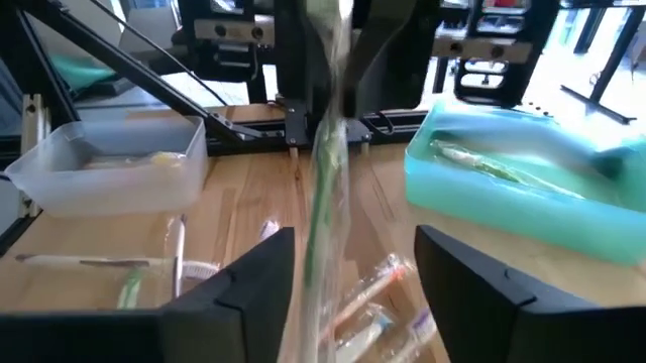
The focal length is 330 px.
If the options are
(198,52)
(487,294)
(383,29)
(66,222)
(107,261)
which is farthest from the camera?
(66,222)

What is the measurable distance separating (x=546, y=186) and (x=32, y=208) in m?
0.608

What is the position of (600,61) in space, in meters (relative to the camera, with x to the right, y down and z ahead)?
(2.773, -1.228, 3.326)

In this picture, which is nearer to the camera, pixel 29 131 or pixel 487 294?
pixel 487 294

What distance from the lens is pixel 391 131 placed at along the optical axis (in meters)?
0.511

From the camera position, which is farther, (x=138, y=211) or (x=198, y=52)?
(x=138, y=211)

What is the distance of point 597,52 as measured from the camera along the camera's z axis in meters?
3.457

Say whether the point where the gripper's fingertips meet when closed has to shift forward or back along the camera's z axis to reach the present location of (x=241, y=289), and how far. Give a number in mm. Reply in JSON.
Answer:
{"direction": "back", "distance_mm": 45}

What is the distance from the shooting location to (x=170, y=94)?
427mm

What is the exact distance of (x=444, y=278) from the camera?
0.084 metres

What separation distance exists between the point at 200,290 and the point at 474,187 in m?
0.329

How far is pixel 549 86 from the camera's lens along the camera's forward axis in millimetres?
2947

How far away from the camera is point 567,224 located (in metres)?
0.320

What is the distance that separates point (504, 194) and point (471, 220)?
0.176 feet

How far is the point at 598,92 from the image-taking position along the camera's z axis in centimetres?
263.2

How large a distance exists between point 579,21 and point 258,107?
4174 mm

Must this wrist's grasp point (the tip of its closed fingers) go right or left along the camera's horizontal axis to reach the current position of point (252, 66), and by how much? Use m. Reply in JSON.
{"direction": "left", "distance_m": 0.056}

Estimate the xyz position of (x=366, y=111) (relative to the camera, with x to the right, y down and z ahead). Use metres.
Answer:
(0.014, -0.026, 0.125)

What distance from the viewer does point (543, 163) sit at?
1.516ft

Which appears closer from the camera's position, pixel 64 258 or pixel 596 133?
pixel 64 258

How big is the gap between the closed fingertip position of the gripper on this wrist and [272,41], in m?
0.120

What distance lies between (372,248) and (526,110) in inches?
15.81

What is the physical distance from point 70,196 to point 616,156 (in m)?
0.665

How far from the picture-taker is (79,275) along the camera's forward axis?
0.312 m

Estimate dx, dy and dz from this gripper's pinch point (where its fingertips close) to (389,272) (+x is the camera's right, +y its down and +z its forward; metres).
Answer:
(0.046, 0.069, 0.201)

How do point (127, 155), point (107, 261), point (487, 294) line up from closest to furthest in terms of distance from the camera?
point (487, 294)
point (107, 261)
point (127, 155)

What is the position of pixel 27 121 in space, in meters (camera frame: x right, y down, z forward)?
(-0.369, -0.072, 0.396)
